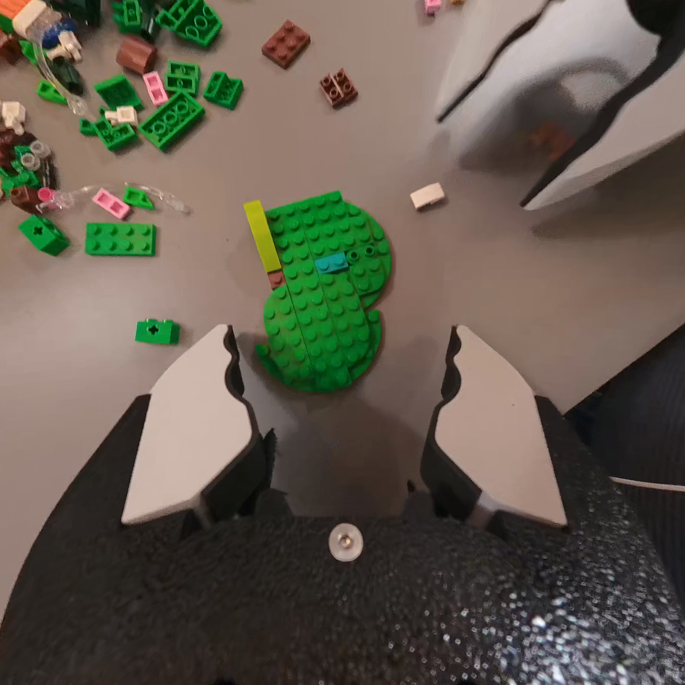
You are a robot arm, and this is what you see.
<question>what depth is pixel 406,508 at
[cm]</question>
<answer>5.8 cm</answer>
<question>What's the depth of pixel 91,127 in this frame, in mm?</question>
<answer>148 mm</answer>
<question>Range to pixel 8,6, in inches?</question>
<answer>5.9 in</answer>
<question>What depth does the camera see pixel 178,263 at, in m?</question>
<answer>0.147 m</answer>
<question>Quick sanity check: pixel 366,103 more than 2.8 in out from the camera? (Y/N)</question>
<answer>Y</answer>
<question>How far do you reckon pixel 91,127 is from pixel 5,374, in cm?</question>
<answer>13.1 cm</answer>
